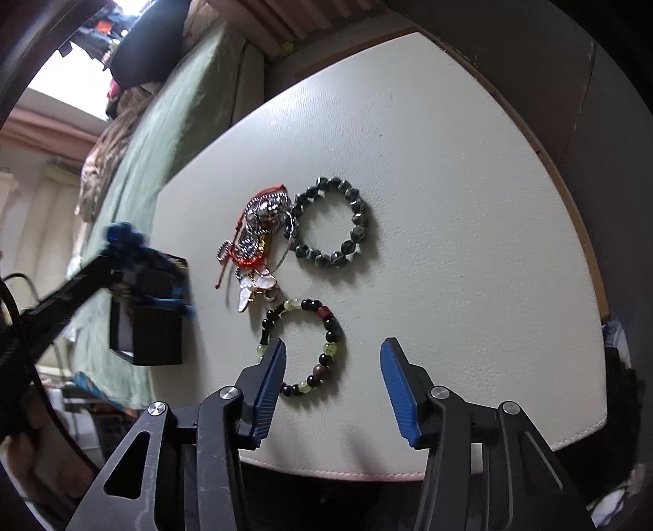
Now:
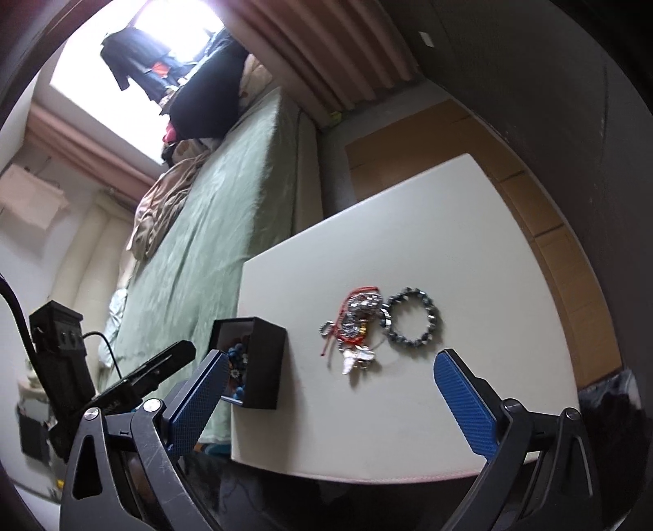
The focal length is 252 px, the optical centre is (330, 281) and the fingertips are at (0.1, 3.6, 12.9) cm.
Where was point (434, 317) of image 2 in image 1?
[361, 215]
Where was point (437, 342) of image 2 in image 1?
[370, 257]
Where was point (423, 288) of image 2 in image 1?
[347, 177]
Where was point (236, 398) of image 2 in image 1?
[130, 351]
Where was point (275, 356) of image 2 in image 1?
[172, 295]
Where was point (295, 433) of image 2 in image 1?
[198, 395]
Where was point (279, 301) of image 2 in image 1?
[186, 228]
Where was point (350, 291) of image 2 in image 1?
[254, 196]
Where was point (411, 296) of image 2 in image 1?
[329, 190]
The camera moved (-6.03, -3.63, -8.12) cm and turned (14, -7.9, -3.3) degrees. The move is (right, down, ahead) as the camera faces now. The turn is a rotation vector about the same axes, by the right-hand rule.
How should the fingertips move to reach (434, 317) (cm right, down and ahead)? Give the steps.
In image 1: (361, 215)
Lens distortion: too large to triangulate
Depth ≈ 22.8 cm
Right of the camera ≈ 10.1 cm
Down from the camera ≈ 3.5 cm
From the fingertips = (right, down, depth) − fingertips = (10.1, 3.5, 22.8) − (0.1, 3.6, 12.9) = (10.0, -0.1, 9.9) cm
If I closed now, would that point be between the fingertips? no
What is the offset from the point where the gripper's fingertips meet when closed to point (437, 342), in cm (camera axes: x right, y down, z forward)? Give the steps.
In image 1: (370, 257)
Lens distortion: too large to triangulate
Depth ≈ 22.1 cm
Right of the camera ≈ 10.3 cm
Down from the camera ≈ 5.9 cm
From the fingertips = (right, down, depth) − fingertips = (10.3, 5.9, 22.1) − (0.1, 3.6, 12.9) = (10.2, 2.3, 9.2) cm
If I closed now, would that point be between the fingertips? no
